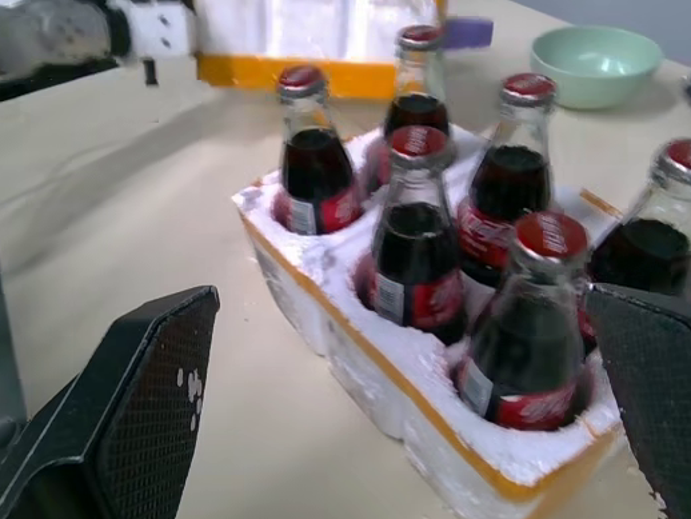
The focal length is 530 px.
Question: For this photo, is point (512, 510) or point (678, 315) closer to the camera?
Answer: point (678, 315)

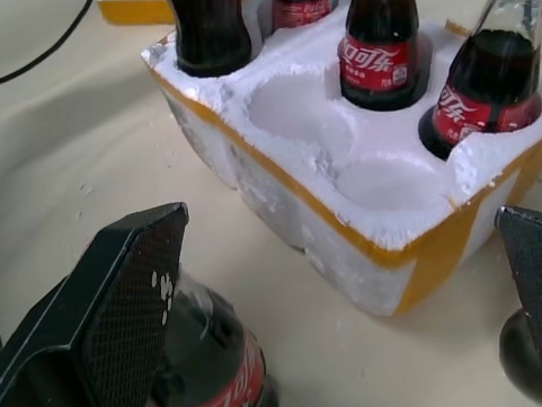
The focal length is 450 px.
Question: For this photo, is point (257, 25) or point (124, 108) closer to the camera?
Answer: point (257, 25)

